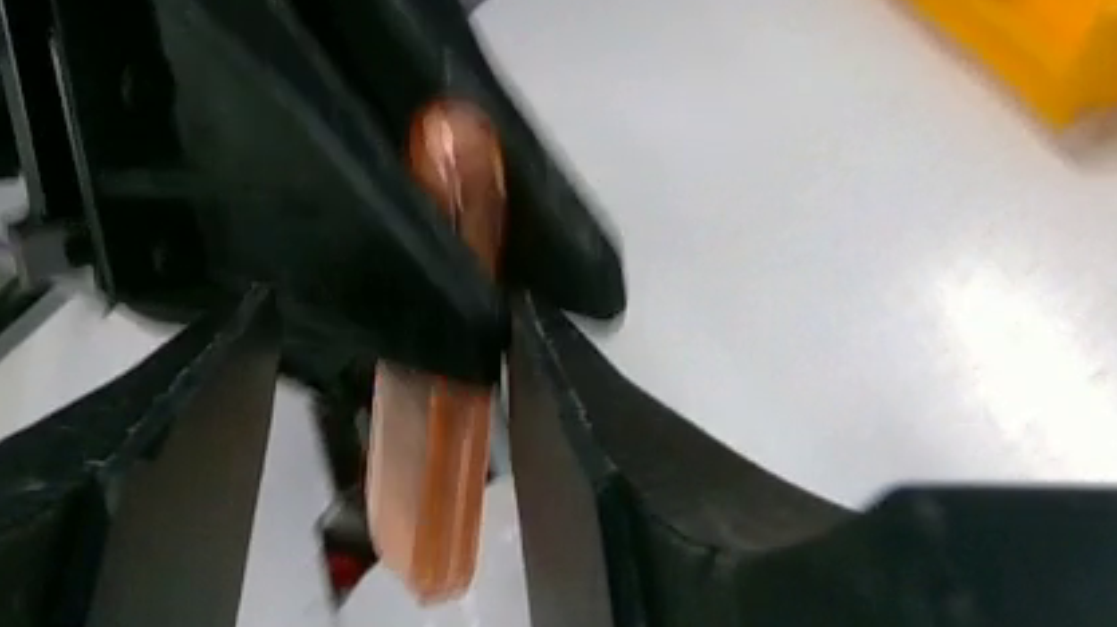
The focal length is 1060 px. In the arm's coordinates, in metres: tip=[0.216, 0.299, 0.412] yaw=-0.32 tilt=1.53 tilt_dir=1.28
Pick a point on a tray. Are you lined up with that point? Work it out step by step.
Tray: at (1048, 62)
Spot straight below the gripper: (386, 309)
Offset right in the picture ≈ 0.099 m
Offset up in the picture ≈ 0.248 m
Picture right, in the arm's axes = (cos(yaw), sin(yaw)) = (cos(-0.32), sin(-0.32)) = (0.949, -0.315)
Picture up, in the arm's axes = (-sin(yaw), cos(yaw)) = (0.315, 0.949)
Move = offset right × picture right + offset up × picture up = 0.099 × (0.949, -0.315) + 0.248 × (0.315, 0.949) = (0.172, 0.204) m
New position = tip + move = (0.216, 0.299) + (0.172, 0.204) = (0.388, 0.503) m
Distance to move = √(0.172² + 0.204²) = 0.267 m
Lined up (within 0.02 m)? 0.267 ≥ 0.02, so no
